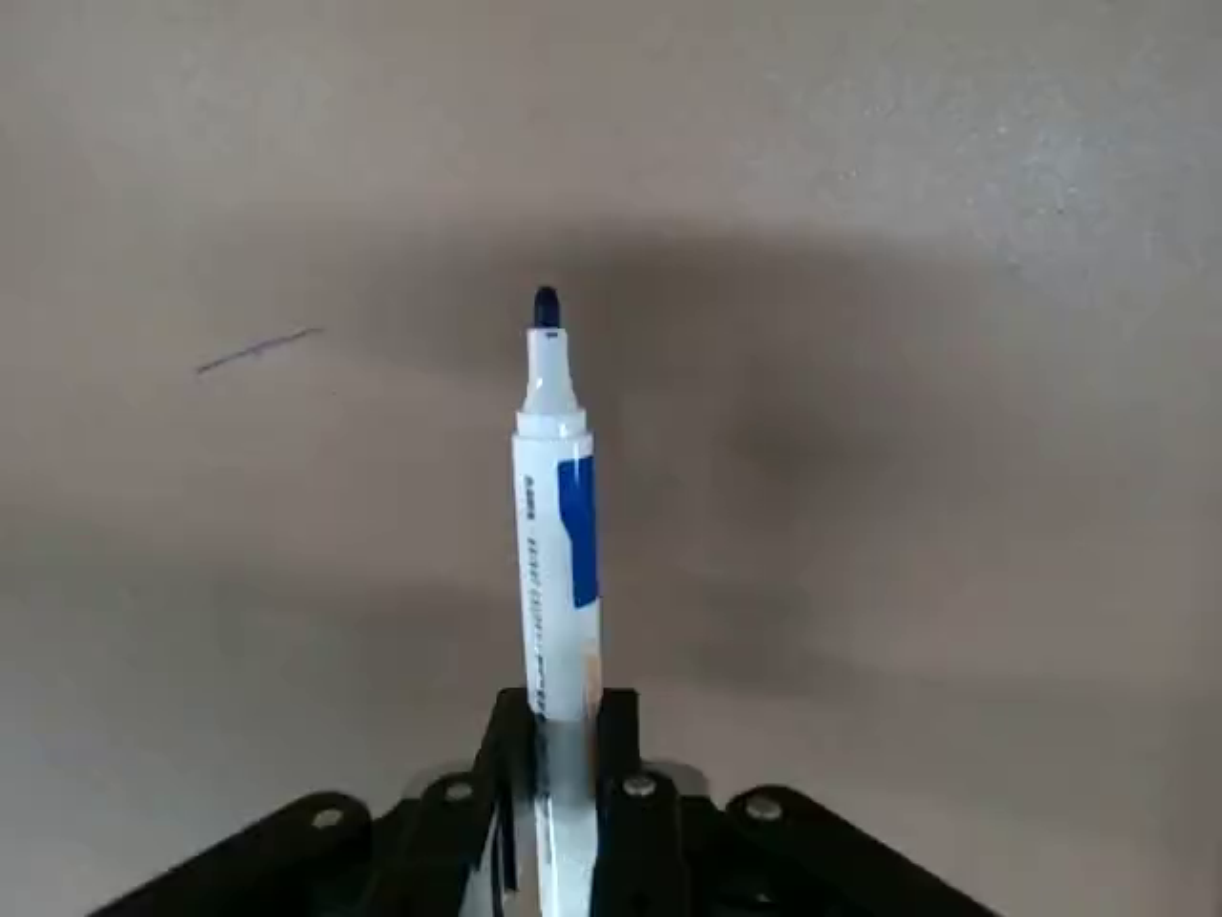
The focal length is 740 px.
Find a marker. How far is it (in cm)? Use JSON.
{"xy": [554, 444], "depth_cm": 12.6}
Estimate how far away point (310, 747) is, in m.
0.235
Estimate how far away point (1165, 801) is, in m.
0.172
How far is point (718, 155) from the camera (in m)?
0.159
